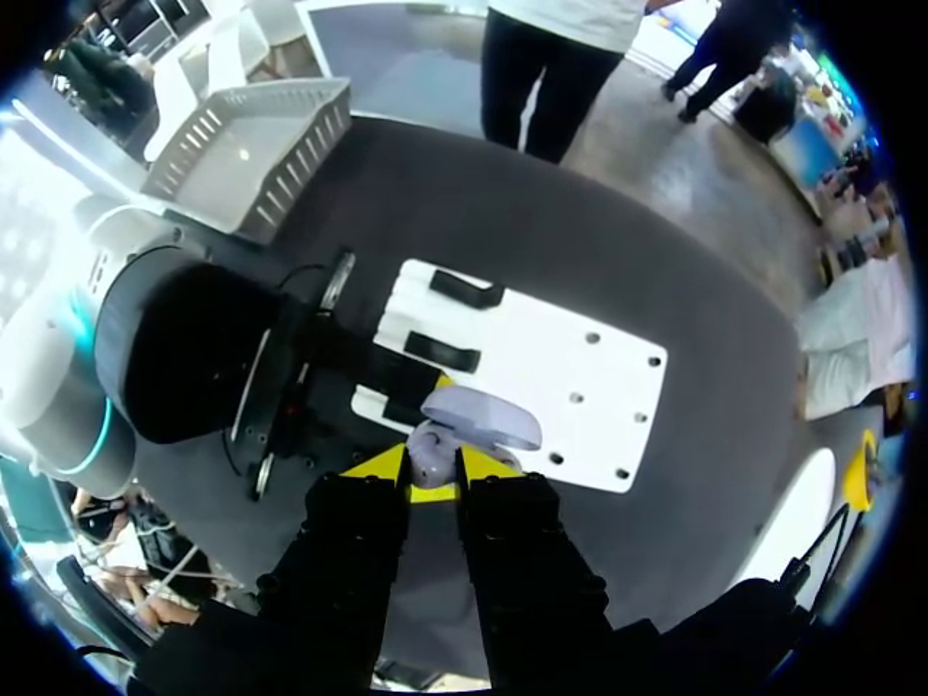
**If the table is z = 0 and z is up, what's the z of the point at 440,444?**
Approximately 17.0cm

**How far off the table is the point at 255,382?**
Approximately 17.1cm

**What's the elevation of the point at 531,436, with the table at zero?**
Approximately 17.0cm

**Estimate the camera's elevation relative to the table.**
Approximately 28.2cm

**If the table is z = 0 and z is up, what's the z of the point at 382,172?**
Approximately 0.0cm

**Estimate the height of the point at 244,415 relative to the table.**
Approximately 17.2cm

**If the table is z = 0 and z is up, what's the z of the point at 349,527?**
Approximately 21.0cm

